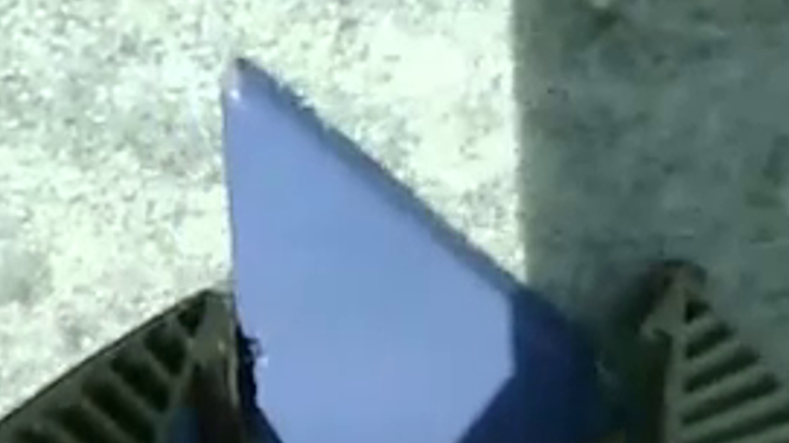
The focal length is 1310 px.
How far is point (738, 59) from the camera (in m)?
0.106
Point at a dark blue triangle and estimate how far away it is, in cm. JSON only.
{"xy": [365, 336], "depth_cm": 11.4}
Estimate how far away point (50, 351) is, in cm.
11.9
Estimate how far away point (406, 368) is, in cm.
11.5
